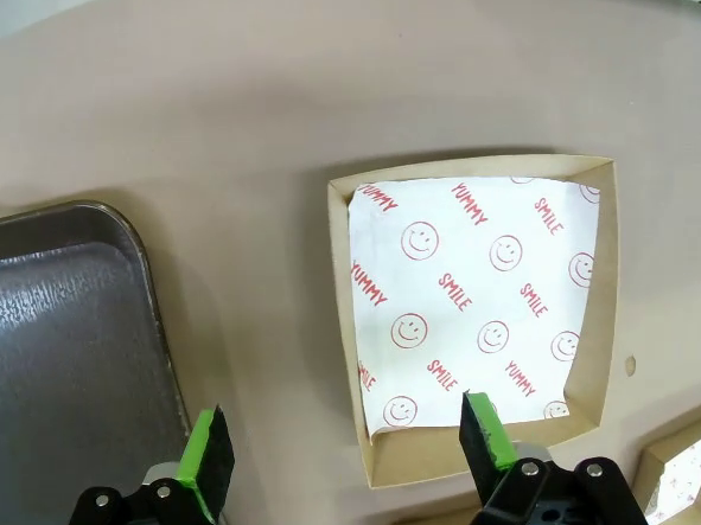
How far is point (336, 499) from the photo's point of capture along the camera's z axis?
0.223 m

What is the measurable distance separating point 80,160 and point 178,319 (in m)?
0.092

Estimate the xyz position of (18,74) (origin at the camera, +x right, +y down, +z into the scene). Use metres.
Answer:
(-0.174, -0.100, 0.161)

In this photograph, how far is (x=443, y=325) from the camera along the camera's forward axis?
208mm

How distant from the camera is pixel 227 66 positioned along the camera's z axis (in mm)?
176

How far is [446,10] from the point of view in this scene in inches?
7.12

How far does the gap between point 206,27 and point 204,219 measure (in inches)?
3.57

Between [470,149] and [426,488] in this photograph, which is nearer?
[470,149]

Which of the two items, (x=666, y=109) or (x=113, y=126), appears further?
(x=666, y=109)

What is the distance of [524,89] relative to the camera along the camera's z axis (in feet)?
0.628

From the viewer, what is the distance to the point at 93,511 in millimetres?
76

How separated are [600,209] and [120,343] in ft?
0.812

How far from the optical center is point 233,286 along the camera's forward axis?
19.4cm

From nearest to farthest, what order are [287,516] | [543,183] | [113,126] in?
[113,126]
[543,183]
[287,516]

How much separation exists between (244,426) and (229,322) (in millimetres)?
57

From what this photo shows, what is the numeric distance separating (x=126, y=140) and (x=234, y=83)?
0.057 metres

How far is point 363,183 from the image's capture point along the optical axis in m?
0.186

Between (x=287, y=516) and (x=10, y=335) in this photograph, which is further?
(x=287, y=516)

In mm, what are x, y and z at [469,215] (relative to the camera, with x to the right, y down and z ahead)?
(56, -23, 199)

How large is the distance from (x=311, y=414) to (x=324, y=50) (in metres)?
0.177

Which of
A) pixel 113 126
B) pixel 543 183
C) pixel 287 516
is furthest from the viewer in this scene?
pixel 287 516

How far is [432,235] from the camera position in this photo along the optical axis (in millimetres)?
199

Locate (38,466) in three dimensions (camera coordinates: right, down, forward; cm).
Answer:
(-19.7, 12.7, 19.7)
